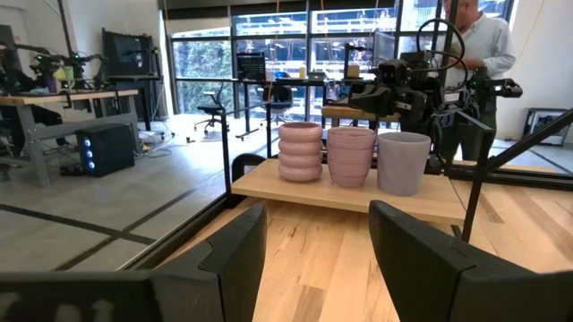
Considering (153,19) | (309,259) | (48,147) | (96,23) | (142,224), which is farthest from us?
(153,19)

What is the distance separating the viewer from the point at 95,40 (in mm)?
3674

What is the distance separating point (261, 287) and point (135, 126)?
3627 millimetres

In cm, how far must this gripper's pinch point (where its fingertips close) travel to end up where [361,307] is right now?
26.7

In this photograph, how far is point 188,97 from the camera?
4.75 metres

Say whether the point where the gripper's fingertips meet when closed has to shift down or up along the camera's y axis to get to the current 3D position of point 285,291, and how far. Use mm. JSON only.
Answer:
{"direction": "down", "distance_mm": 134}

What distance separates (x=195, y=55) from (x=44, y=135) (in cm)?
249.1

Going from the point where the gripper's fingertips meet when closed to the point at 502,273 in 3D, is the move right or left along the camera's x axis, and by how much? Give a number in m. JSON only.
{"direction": "right", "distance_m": 0.032}

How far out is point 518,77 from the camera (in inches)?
141.73

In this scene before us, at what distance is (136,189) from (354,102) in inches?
101.69

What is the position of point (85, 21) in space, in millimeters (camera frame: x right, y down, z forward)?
(-2578, -1800, 3623)

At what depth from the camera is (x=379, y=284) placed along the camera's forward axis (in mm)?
359

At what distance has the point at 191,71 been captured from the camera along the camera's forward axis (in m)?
4.61

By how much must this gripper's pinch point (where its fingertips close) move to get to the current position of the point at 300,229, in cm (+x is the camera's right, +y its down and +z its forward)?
(0.8, 9.0, 37.6)

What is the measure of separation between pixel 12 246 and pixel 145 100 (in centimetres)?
241.4

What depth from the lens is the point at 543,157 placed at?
3.49 m

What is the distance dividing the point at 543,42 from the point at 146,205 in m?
4.70

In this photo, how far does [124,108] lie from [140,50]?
0.93 metres

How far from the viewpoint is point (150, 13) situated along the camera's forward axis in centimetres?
415.9

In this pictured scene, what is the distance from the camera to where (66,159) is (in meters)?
3.07

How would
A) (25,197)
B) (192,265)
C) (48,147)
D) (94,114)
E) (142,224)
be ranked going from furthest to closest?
(94,114), (48,147), (25,197), (142,224), (192,265)

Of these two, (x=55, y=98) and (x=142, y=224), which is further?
(x=55, y=98)

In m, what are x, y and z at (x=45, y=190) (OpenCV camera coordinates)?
(-2.217, 0.234, 2.602)

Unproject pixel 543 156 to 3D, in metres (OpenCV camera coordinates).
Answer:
(3.165, -0.103, 3.572)

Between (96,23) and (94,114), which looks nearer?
(94,114)

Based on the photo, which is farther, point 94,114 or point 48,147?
point 94,114

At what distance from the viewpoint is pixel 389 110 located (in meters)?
0.59
